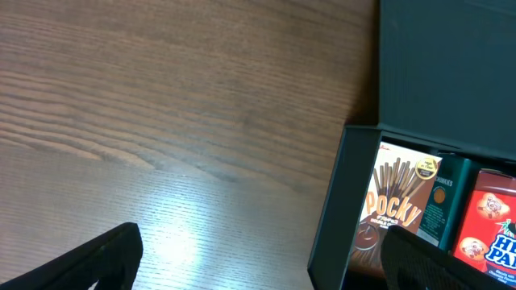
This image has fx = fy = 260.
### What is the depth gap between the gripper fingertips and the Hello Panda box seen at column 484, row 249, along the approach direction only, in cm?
Moving straight along its axis, the tool tip reaches the level of the Hello Panda box seen at column 484, row 249 after 9.8 cm.

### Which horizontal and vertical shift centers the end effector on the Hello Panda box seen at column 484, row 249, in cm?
For the TCP to aim directly at the Hello Panda box seen at column 484, row 249, the required in-plane correction is 20.3 cm to the right and 11.4 cm down.

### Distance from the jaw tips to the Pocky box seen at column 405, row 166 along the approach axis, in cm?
In the gripper's forward direction, the gap from the tips to the Pocky box seen at column 405, row 166 measures 17.1 cm.

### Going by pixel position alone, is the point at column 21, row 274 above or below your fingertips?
The point at column 21, row 274 appears below the fingertips in the picture.

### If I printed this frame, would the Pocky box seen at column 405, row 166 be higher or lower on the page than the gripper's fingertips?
The Pocky box seen at column 405, row 166 is higher in the frame.

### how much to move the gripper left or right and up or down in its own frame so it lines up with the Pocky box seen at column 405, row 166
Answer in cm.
To center the Pocky box seen at column 405, row 166 on the tool axis, the gripper moves 15.8 cm to the right and 7.2 cm down.

